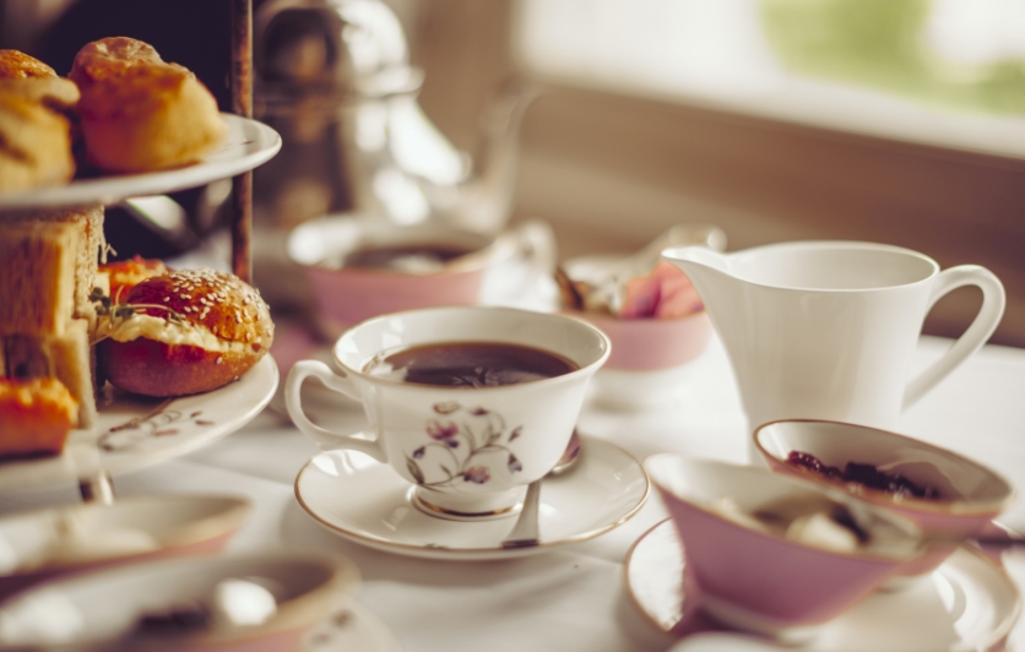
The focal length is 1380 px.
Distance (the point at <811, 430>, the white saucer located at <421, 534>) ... 15.9 centimetres.
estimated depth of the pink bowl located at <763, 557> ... 47.0 centimetres.
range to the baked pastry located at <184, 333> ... 55.3 centimetres.
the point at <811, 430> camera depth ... 53.9 centimetres.
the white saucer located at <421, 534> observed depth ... 54.9 centimetres.
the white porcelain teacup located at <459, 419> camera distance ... 53.3 centimetres.
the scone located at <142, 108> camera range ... 49.6 centimetres.
